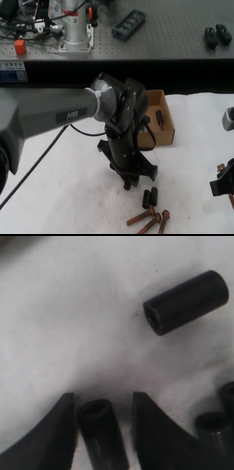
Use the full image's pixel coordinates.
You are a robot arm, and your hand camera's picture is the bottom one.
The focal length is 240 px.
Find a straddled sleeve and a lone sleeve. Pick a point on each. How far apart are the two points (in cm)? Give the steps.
Straddled sleeve: pixel (101, 436), depth ~ 10.4 cm
Lone sleeve: pixel (187, 302), depth ~ 10.3 cm
Offset in the image plane ~ 6.8 cm
Depth offset = 10.4 - 10.3 = 0.1 cm
Total distance = sqrt(offset in the image plane**2 + depth offset**2) = sqrt(6.8**2 + 0.1**2) = 6.8 cm
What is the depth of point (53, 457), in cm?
6.9
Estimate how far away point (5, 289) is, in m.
0.11
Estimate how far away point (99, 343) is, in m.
0.12
